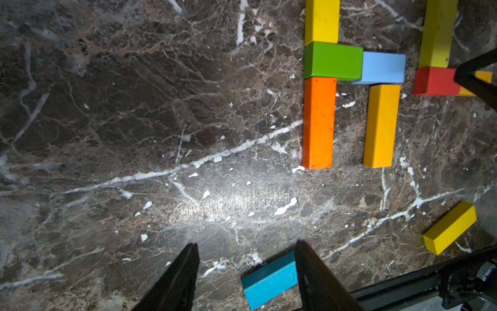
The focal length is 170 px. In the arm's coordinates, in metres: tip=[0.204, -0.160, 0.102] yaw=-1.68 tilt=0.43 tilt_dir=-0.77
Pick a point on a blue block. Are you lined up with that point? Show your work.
Blue block: pixel (268, 280)
Going straight down, the gripper lands at: (221, 191)
Error right in the picture ~ 0.049 m
Error up in the picture ~ -0.097 m
Picture right, in the arm's axes = (cos(yaw), sin(yaw)) = (cos(-1.68), sin(-1.68)) = (-0.109, -0.994)
Picture up, in the arm's axes = (-sin(yaw), cos(yaw)) = (0.994, -0.109)
Move = error right * picture right + error up * picture up = 0.049 * (-0.109, -0.994) + (-0.097) * (0.994, -0.109) = (-0.102, -0.038) m
Goal = tip + move = (0.204, -0.160) + (-0.102, -0.038) = (0.102, -0.198) m
Distance to move = sqrt((-0.102)**2 + (-0.038)**2) = 0.109 m
Lined up (within 0.02 m)? 0.109 >= 0.02, so no
